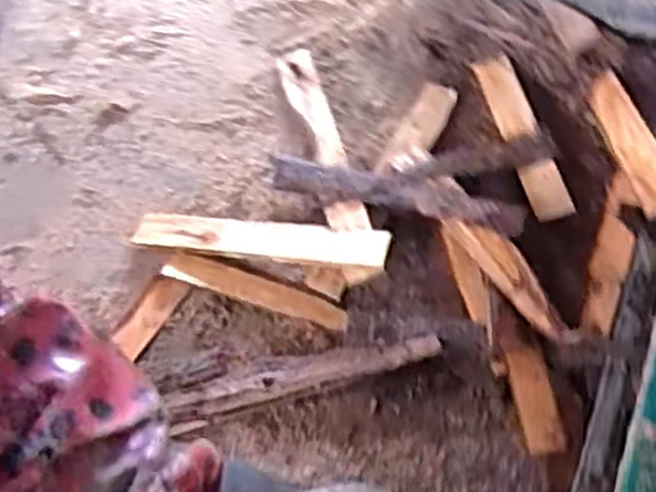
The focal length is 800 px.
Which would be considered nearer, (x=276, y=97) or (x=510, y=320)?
(x=510, y=320)

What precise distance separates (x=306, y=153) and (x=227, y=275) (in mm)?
303

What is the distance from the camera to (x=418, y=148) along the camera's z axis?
157.9cm

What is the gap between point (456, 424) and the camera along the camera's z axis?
1.381m

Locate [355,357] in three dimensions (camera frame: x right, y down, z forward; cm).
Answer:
(5.0, 19.5, 142.2)

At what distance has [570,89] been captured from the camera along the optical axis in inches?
64.27

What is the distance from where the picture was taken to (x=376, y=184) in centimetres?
156.1

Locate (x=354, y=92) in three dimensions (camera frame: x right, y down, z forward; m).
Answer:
(0.058, -0.335, 1.724)

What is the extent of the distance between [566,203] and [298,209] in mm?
525

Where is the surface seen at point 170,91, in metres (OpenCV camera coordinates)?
(-0.351, -0.350, 1.825)

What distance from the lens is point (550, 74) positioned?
1.642 meters

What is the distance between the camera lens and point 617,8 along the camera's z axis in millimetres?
1535

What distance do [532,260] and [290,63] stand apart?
724mm

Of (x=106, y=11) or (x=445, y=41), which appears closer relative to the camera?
(x=445, y=41)

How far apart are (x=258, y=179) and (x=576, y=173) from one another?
64.5cm

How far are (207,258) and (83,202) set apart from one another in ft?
1.091

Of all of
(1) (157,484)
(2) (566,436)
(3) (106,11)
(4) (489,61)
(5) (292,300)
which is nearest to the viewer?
(1) (157,484)

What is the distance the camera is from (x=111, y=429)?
0.405 m

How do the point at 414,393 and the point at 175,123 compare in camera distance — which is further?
the point at 175,123

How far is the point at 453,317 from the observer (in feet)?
4.687

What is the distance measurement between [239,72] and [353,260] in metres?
0.598

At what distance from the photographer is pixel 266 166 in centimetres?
167.2

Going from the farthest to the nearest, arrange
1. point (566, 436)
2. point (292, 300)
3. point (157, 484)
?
point (292, 300), point (566, 436), point (157, 484)
